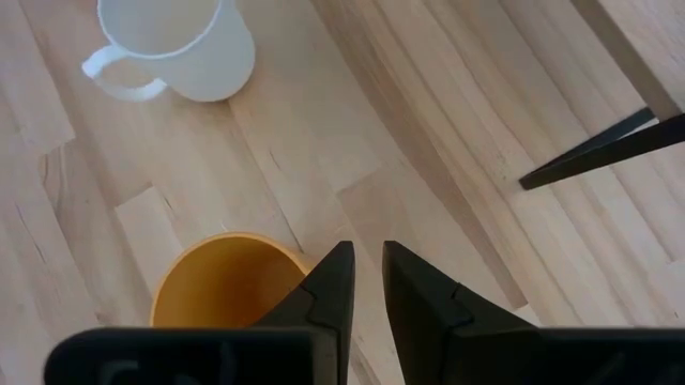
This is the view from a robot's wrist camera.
Q: Depth to pixel (395,109), please. (in m)
A: 0.308 metres
Q: Work out how far pixel (253,246) is from the camera's viewpoint. (in m)
A: 0.211 metres
Q: i need the depth for pixel (451,166)
(in m)
A: 0.299 metres
Q: If I drew a straight line from pixel (451,166) to pixel (253,246), how long would it be, in m?
A: 0.181 metres
Q: Camera distance of pixel (150,88), in m?
A: 0.325 metres
